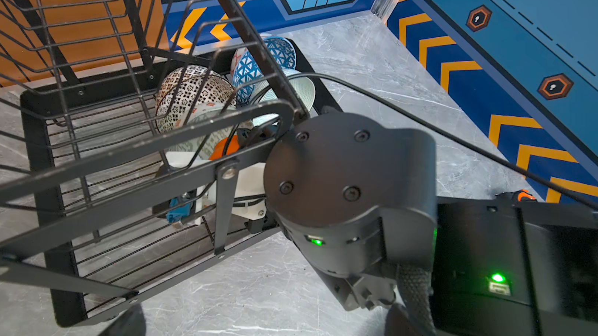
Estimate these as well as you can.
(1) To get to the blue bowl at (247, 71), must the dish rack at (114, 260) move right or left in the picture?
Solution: Right.
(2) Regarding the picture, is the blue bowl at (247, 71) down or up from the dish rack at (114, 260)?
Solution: Up.
